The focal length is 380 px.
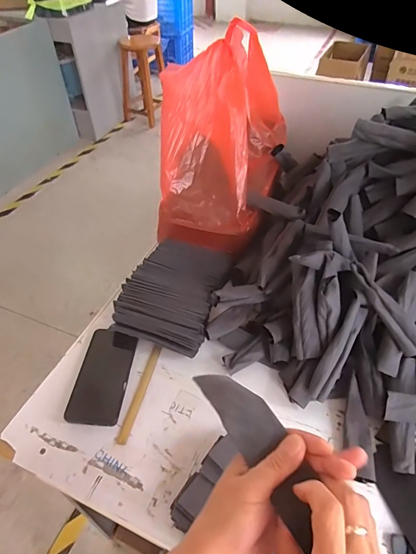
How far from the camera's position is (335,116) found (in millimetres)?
935

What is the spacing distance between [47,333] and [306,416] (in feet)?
4.11

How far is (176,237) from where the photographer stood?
0.78m

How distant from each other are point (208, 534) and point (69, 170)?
268.3 centimetres

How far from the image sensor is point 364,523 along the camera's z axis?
0.894 ft

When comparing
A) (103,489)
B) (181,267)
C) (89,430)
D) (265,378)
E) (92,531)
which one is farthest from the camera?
(92,531)

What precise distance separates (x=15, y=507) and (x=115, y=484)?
0.92 m

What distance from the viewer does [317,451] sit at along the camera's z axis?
30.7 cm

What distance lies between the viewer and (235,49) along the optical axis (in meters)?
0.69

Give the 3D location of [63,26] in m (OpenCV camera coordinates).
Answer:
(-0.899, -1.561, 2.338)

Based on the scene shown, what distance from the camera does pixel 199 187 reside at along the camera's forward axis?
28.04 inches

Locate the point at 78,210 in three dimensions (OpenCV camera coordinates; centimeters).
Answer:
(-85.4, -44.2, 247.8)

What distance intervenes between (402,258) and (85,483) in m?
0.56

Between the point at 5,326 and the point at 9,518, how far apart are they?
72.7 cm

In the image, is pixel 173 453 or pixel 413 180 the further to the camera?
pixel 413 180

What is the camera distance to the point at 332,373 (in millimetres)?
537

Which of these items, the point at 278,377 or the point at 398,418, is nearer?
the point at 398,418

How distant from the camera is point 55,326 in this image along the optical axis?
1551 millimetres

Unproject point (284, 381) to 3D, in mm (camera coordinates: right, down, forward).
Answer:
(118, 163, 584)

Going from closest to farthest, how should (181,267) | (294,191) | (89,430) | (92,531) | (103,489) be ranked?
(103,489) < (89,430) < (181,267) < (294,191) < (92,531)

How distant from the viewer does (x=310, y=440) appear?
0.31 metres

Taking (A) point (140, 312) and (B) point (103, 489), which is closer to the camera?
(B) point (103, 489)

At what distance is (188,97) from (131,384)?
49.3 cm
